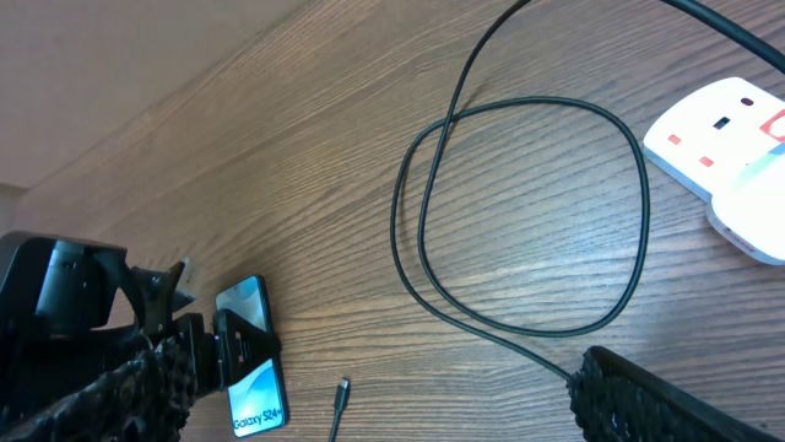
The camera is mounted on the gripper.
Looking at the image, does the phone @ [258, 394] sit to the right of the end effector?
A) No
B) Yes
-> A
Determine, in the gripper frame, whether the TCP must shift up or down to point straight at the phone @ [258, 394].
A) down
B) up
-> A
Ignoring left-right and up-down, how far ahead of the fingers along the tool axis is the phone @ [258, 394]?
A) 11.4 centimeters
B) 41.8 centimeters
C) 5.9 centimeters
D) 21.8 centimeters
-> D
